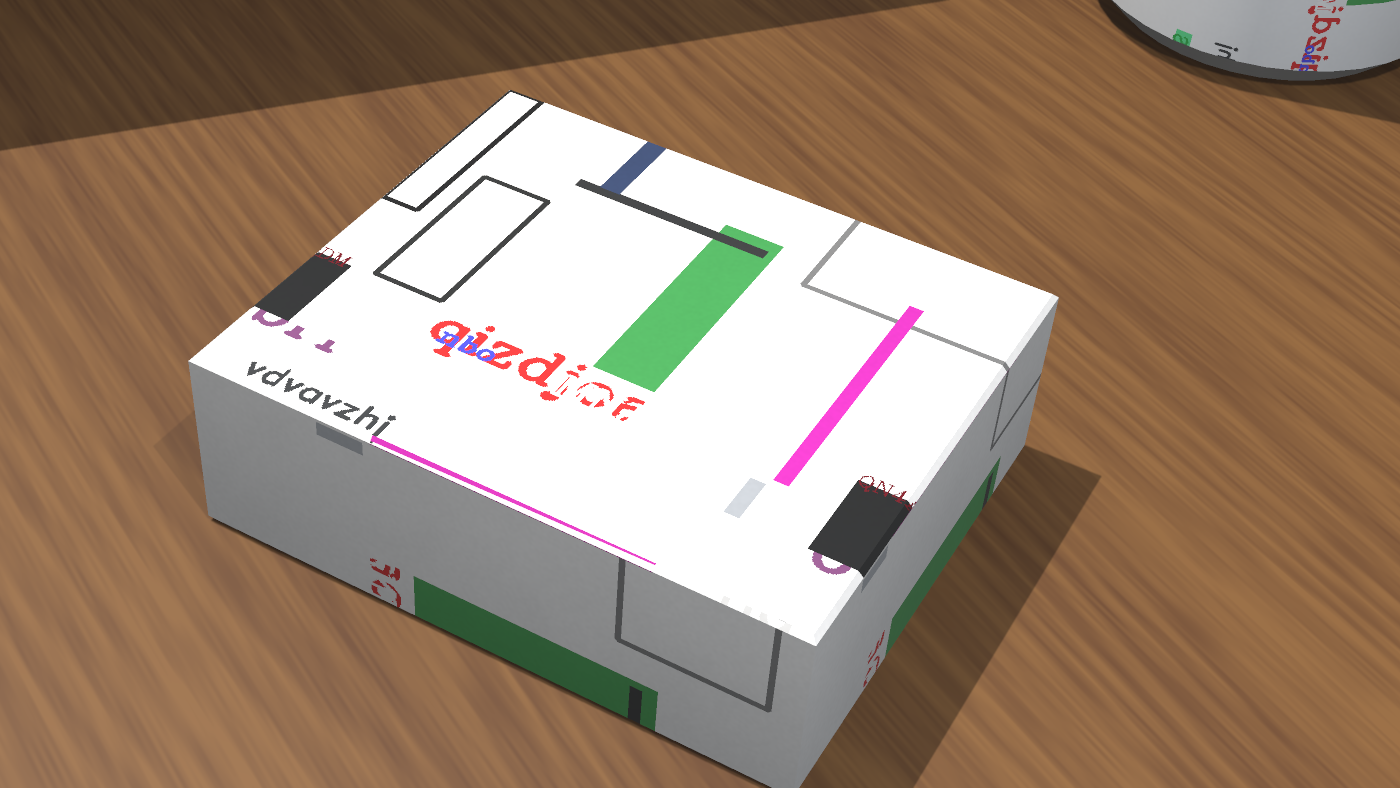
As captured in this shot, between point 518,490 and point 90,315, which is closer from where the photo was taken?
point 518,490

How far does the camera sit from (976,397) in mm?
278

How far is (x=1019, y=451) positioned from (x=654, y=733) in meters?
0.078

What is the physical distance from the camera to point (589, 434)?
0.878 feet

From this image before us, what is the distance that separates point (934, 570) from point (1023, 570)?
0.050 feet

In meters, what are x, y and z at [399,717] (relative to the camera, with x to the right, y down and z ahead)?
(-0.039, 0.042, 0.270)

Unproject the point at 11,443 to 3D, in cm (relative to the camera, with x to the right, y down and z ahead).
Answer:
(-10.0, 0.7, 30.3)

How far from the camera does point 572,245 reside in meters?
0.297

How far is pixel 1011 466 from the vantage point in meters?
0.313

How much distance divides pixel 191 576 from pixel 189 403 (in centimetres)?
3.6

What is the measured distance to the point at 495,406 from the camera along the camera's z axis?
0.888ft

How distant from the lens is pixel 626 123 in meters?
0.374

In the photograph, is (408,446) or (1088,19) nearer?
(408,446)

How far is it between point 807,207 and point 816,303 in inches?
0.88

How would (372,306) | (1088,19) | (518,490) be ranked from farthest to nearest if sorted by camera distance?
(1088,19)
(372,306)
(518,490)

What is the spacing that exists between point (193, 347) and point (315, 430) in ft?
0.199

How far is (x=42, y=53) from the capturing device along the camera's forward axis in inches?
14.91

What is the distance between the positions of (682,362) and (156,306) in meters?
0.097

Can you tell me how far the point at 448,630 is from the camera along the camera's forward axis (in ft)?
0.920

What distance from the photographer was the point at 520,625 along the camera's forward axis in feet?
0.890

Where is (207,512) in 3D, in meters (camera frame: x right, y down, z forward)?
(-0.070, 0.017, 0.295)

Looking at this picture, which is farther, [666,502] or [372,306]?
[372,306]

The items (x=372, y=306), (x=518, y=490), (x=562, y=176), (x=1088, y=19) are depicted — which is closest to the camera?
(x=518, y=490)
